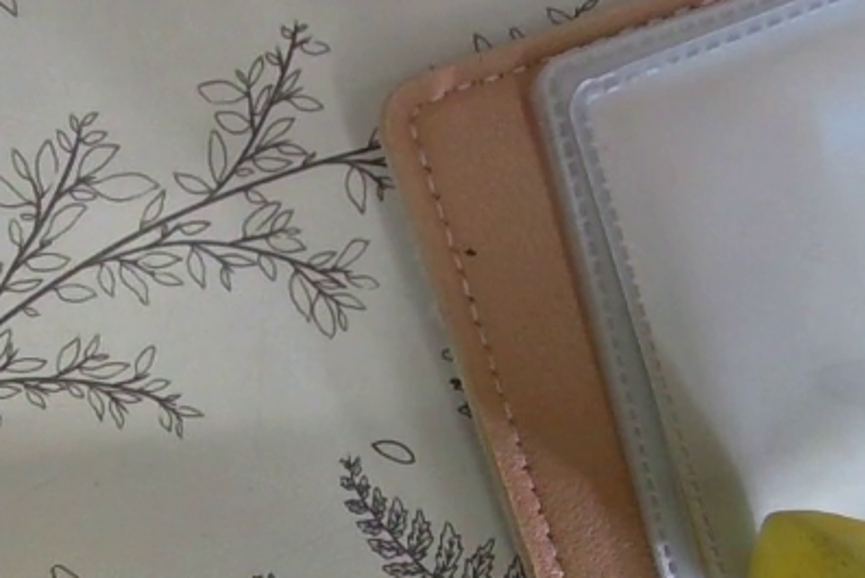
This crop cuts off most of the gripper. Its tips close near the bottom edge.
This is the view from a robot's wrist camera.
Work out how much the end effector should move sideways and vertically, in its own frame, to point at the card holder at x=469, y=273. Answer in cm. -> Right: 1.6 centimeters / up: 2.7 centimeters.
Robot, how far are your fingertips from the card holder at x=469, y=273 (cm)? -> 3.6 centimeters.
